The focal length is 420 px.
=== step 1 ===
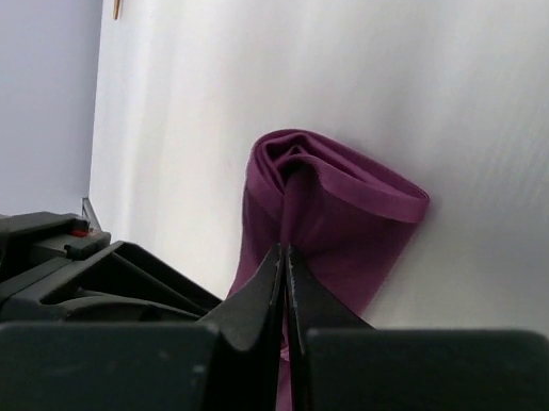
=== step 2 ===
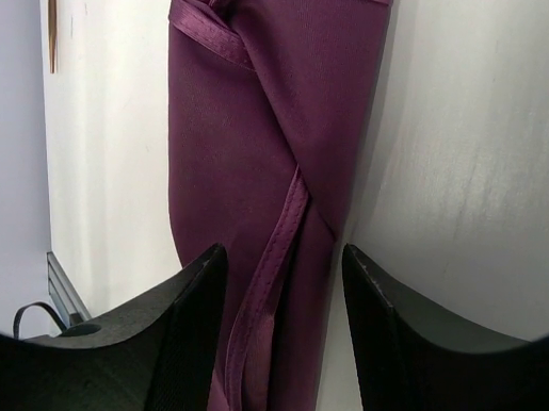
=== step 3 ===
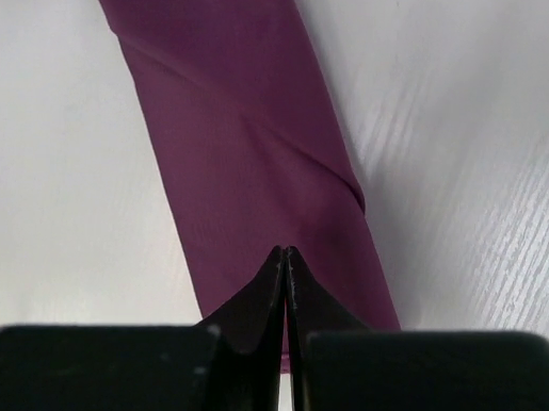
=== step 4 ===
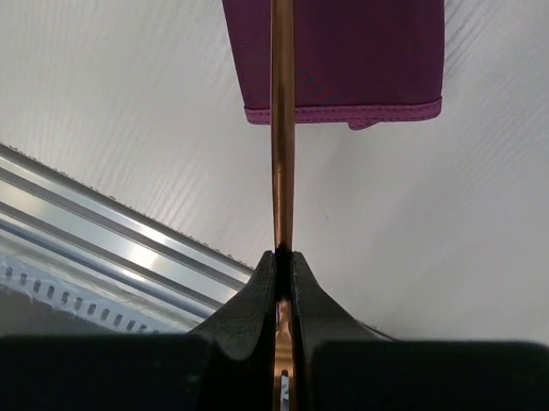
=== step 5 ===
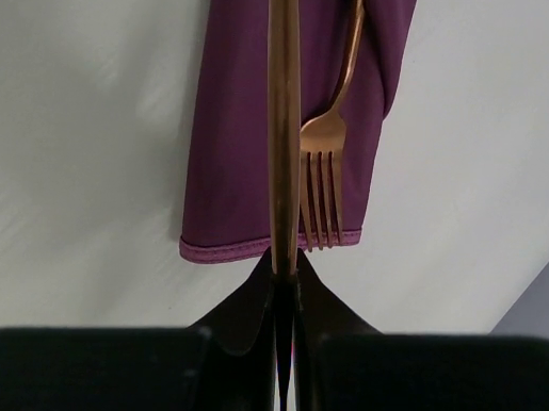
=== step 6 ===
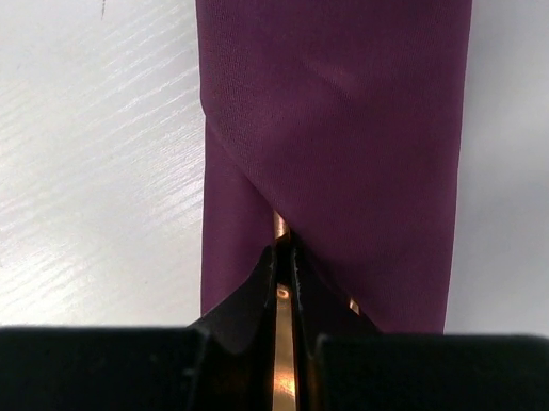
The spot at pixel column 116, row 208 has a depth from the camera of 17 centimeters.
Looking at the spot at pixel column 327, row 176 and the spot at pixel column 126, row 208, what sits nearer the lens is the spot at pixel column 327, row 176.
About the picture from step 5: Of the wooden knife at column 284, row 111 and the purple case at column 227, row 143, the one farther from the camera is the purple case.
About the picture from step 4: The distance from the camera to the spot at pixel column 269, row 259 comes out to 13 centimeters.
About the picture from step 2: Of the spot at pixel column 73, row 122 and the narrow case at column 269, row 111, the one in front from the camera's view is the narrow case at column 269, row 111.
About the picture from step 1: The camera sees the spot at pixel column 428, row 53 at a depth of 14 centimeters.
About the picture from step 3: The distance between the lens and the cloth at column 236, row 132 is 18 centimeters.
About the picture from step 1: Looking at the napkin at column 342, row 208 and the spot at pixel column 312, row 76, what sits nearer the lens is the napkin at column 342, row 208.
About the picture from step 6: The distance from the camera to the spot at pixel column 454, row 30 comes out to 13 centimeters.
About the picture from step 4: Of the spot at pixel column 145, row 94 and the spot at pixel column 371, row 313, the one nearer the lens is the spot at pixel column 145, row 94.
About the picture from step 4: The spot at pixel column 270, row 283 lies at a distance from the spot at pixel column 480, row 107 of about 15 centimeters.
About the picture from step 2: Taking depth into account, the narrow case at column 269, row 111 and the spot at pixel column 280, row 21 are 3 centimeters apart.
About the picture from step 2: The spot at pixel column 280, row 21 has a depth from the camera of 13 centimeters.
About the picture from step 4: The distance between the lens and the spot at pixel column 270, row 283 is 11 centimeters.
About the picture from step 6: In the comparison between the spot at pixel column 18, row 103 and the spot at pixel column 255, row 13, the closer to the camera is the spot at pixel column 255, row 13.
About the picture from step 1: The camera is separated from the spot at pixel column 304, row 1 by 20 centimeters.
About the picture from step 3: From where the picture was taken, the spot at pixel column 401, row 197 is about 17 centimeters away.
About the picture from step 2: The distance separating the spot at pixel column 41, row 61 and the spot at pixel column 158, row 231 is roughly 51 centimeters.
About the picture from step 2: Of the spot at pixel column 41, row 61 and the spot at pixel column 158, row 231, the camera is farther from the spot at pixel column 41, row 61.
